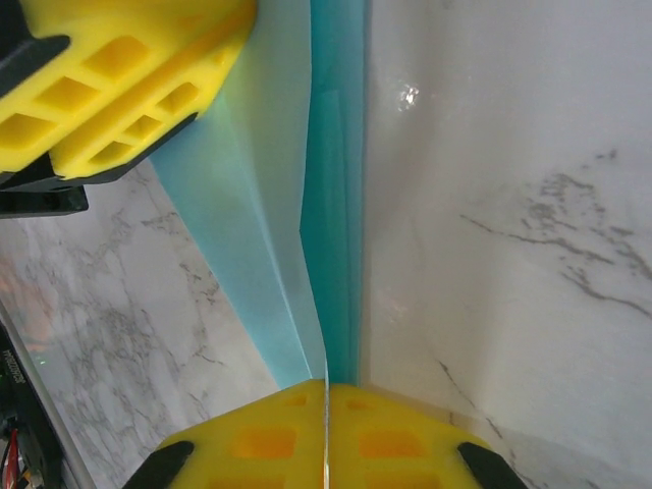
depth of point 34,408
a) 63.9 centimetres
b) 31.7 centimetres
b
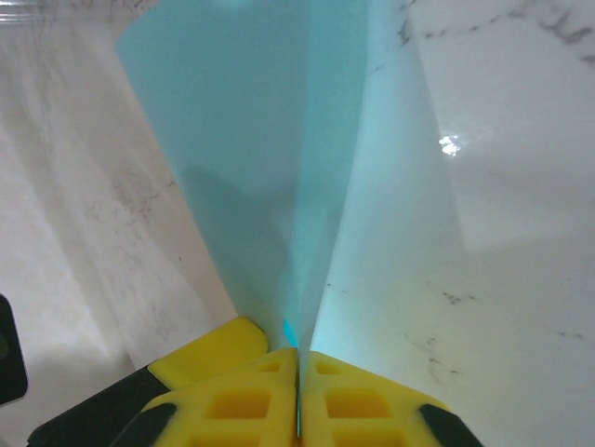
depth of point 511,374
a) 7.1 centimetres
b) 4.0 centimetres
a
